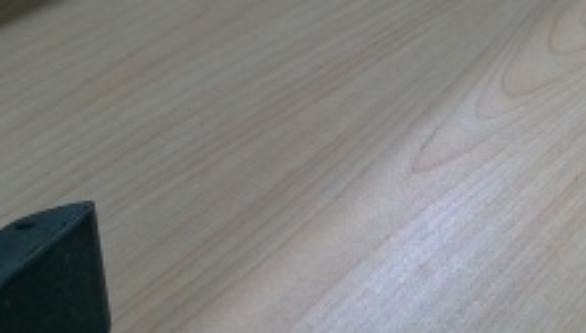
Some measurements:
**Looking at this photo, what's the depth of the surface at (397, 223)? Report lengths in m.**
About 0.151 metres

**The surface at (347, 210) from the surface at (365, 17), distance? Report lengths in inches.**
About 4.0 inches

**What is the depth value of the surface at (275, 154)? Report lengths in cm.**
About 17.7 centimetres

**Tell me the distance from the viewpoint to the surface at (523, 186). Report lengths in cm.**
About 15.4 centimetres

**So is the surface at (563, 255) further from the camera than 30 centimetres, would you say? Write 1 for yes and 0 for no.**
0

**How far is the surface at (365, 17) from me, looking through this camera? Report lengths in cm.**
About 22.7 centimetres

